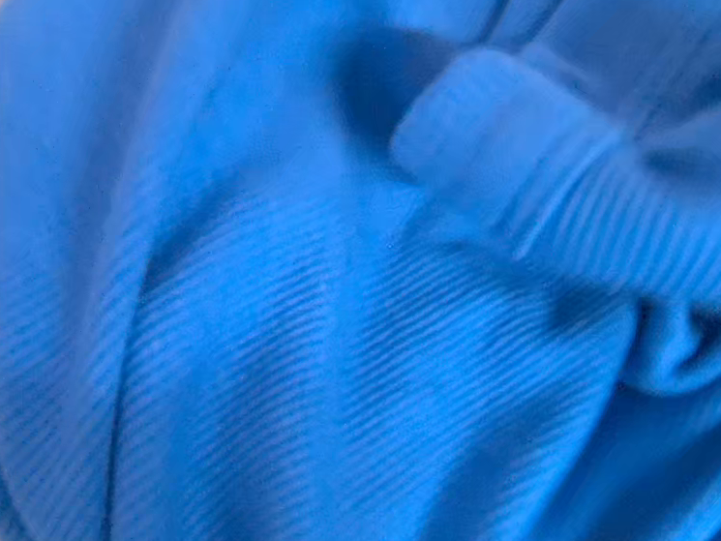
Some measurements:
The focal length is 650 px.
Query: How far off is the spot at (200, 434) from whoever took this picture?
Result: 92 millimetres, roughly.
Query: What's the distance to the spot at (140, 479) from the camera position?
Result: Roughly 87 millimetres.
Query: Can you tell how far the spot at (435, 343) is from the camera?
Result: 108 millimetres or so.
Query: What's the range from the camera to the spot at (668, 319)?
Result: Roughly 113 millimetres from the viewpoint.
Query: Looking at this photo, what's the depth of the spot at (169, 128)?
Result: Estimated at 97 millimetres.
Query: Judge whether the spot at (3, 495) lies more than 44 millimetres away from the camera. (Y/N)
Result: Y
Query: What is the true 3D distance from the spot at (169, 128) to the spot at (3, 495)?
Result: Estimated: 58 millimetres.
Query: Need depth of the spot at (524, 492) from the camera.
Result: Roughly 104 millimetres from the viewpoint.
